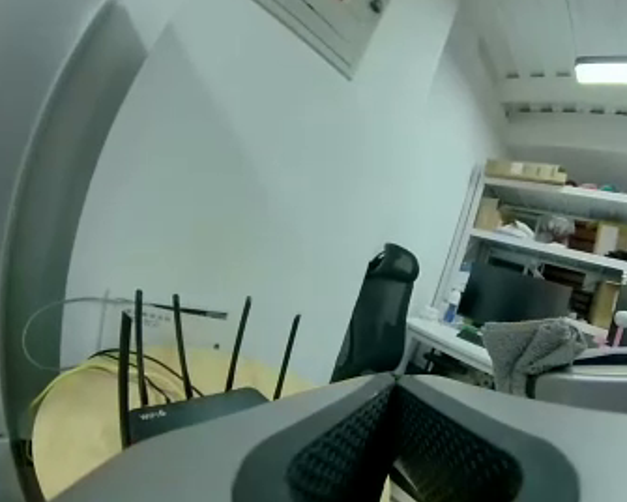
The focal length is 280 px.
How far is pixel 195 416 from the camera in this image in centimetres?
42.9

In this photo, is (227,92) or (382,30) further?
(382,30)

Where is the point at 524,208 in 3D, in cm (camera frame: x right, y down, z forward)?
(180.0, -35.4, 195.9)

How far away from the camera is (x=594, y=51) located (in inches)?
42.76

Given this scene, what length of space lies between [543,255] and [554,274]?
39.7 cm

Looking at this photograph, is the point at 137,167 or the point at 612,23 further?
the point at 612,23

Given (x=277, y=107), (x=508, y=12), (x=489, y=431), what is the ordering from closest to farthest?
(x=489, y=431), (x=277, y=107), (x=508, y=12)

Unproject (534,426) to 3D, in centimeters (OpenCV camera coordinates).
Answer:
(5.3, 4.8, 5.2)

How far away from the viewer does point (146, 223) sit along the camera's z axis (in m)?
0.64

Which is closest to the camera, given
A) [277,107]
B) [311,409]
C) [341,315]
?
[311,409]

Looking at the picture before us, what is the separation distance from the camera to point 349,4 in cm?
72.1

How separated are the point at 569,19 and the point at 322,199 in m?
2.13

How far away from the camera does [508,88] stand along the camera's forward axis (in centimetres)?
192.3

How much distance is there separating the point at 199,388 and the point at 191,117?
58.8 cm

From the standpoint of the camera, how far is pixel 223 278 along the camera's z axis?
78.4cm

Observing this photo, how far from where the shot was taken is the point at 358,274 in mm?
1089

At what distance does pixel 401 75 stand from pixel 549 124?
89.23 inches

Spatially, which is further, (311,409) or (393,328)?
(393,328)

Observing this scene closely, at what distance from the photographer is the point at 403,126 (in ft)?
3.35

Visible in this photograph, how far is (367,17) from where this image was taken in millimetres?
772

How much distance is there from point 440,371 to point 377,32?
1853mm

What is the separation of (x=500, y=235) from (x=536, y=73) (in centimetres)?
155.5

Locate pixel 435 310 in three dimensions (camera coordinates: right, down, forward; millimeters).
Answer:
(775, 401, 1708)
